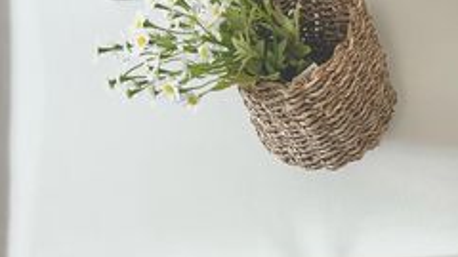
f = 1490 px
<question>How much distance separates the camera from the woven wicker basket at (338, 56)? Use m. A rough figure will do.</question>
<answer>1.4 metres</answer>
